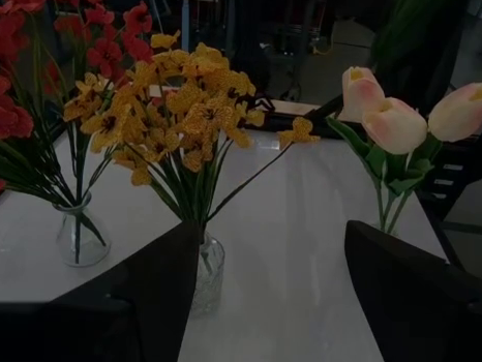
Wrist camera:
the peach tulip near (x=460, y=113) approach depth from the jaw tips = 0.127 metres
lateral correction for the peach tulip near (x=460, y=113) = right
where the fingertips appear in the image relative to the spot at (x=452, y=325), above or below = above
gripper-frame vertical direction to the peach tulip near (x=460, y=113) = up
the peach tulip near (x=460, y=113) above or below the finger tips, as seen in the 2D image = above
